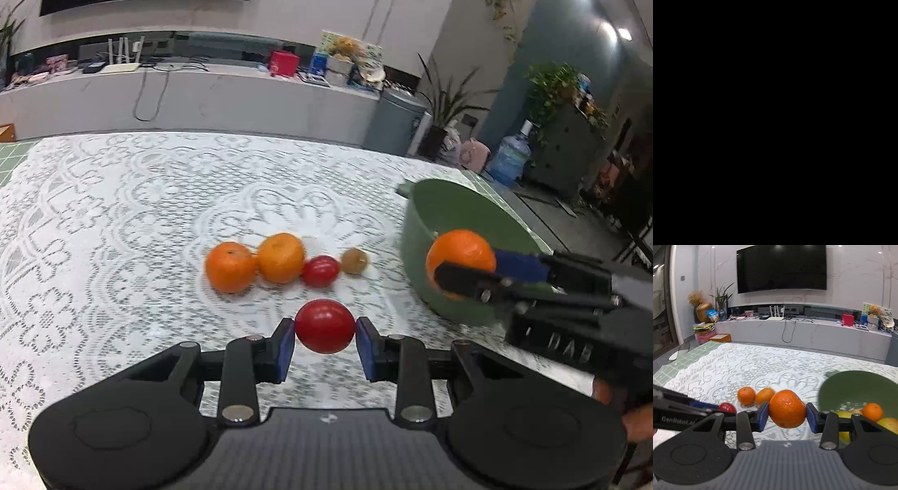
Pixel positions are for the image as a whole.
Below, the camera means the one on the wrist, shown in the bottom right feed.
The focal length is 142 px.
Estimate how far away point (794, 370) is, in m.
0.44
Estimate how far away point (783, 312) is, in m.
1.71
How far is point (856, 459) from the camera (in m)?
0.04
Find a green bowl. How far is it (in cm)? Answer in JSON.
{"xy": [884, 384], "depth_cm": 25.3}
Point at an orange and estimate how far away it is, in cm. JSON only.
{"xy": [787, 408], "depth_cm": 12.8}
